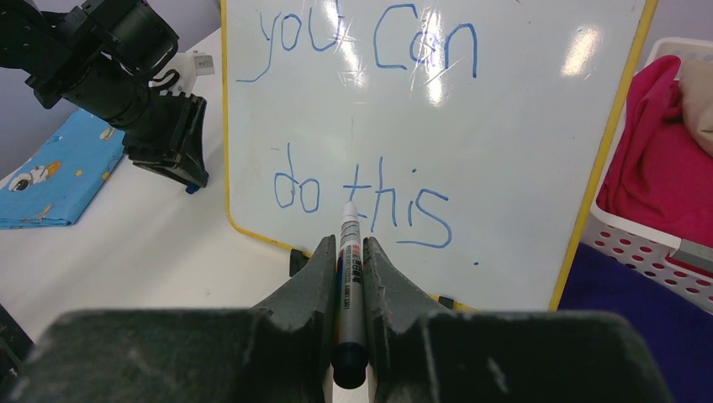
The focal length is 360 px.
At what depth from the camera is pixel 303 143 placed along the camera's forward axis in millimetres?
350

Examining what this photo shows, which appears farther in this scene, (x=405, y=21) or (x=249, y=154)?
(x=249, y=154)

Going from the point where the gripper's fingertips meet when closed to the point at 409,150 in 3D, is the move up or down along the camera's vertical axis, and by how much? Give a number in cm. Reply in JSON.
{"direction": "up", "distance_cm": 6.0}

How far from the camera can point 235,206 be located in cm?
41.5

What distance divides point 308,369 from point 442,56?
0.263m

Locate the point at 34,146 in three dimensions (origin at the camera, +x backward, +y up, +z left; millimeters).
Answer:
(-665, 104, 592)

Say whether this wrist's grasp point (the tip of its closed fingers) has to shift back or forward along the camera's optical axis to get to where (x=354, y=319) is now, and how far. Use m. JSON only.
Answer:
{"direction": "back", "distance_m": 0.050}

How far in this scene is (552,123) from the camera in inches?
9.83

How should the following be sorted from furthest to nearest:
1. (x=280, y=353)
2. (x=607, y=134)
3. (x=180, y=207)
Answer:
(x=180, y=207) > (x=607, y=134) > (x=280, y=353)

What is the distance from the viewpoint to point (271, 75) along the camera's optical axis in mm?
347

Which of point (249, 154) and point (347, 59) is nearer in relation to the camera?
point (347, 59)

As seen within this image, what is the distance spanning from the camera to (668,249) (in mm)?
274

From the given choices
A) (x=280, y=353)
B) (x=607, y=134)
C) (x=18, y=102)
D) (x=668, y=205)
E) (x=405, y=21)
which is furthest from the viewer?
(x=18, y=102)

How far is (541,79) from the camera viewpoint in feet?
0.807

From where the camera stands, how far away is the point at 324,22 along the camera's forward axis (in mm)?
309

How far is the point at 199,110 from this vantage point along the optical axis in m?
0.455

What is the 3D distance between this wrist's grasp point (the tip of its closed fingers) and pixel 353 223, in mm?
31

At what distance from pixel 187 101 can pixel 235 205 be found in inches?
5.59

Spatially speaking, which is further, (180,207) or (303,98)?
(180,207)

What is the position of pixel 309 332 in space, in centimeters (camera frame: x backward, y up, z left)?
(-6.2, -2.2, 0.8)

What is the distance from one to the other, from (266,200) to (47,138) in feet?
1.893

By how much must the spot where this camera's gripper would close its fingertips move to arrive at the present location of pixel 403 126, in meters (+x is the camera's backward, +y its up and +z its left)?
(-0.151, 0.080, -0.042)

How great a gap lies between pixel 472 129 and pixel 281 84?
0.602ft

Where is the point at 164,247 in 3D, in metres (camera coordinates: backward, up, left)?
(-0.455, -0.056, 0.239)

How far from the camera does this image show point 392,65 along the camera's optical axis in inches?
11.47

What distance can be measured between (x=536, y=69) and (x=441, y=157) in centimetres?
9.0

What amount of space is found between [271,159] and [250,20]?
0.438 feet
